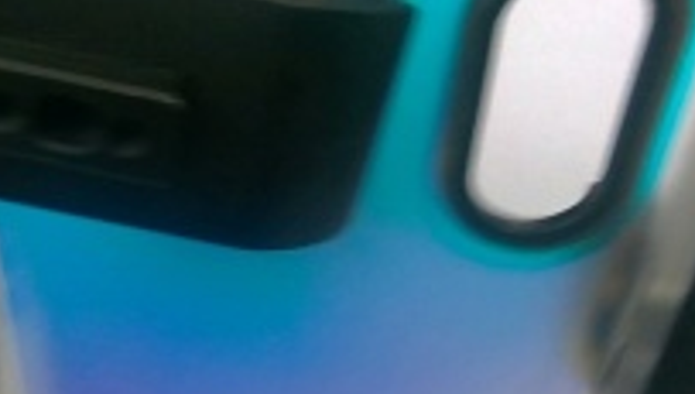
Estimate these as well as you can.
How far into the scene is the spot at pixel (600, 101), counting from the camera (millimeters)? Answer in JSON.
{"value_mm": 270}
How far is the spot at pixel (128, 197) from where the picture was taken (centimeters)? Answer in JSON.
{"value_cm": 5.9}
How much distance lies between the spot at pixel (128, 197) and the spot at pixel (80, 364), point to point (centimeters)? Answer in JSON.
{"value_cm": 2.8}
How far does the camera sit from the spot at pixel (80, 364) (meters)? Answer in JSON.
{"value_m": 0.077}
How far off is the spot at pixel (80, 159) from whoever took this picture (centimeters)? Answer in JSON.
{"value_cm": 5.7}
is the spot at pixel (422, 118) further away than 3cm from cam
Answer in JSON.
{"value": true}
